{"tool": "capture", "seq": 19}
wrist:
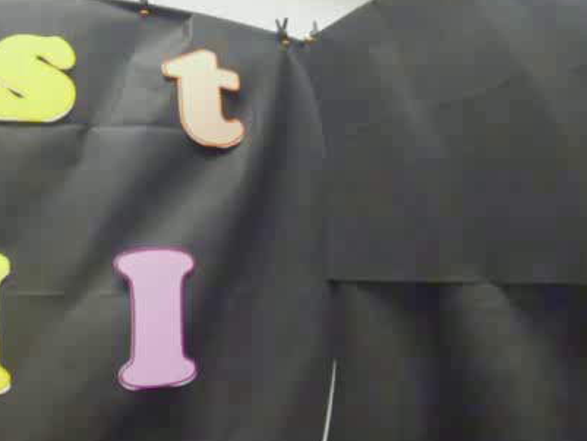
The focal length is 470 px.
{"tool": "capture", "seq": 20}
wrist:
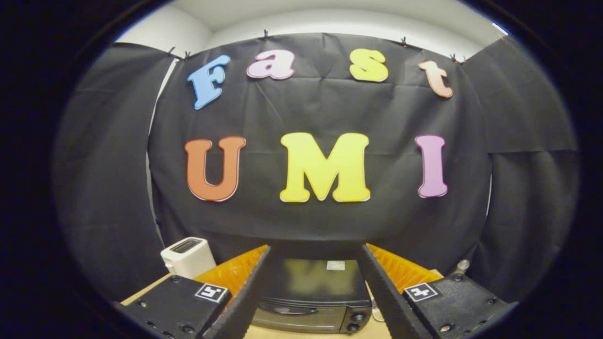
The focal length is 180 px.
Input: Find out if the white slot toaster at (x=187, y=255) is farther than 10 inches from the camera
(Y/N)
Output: Y
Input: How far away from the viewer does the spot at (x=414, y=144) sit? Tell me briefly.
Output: Maybe 25.0 inches.
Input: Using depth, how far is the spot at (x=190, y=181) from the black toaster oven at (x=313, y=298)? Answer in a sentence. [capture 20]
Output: It's about 29.5 inches.
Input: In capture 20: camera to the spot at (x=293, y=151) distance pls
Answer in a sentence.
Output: I'd say 28.2 inches.
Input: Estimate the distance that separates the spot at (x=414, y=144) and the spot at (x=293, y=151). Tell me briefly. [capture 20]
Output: Somewhere around 20.2 inches.
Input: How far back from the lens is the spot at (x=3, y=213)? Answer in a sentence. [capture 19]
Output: Its depth is about 29.4 inches.
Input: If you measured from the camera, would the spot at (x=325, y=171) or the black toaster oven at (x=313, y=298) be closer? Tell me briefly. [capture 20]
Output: Closer: the black toaster oven at (x=313, y=298)
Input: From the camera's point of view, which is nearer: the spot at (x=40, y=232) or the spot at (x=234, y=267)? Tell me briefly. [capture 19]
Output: Should be the spot at (x=40, y=232).
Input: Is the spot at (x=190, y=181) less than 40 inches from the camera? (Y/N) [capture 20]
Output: Y
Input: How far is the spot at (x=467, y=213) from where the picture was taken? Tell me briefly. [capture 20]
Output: 21.2 inches.
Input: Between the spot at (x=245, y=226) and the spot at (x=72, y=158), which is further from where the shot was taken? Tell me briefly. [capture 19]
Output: Looks like the spot at (x=245, y=226).
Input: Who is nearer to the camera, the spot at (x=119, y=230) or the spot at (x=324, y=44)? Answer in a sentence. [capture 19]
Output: That's the spot at (x=119, y=230).
